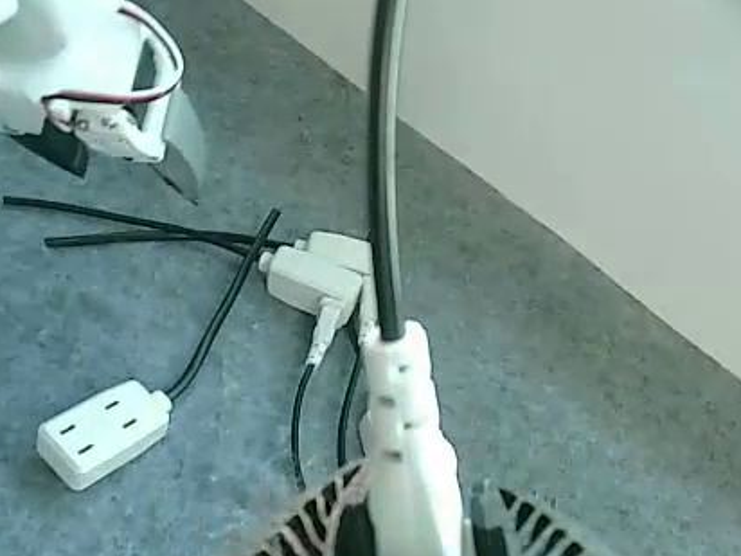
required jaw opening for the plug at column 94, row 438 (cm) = 3.4
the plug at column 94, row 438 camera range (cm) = 36.0
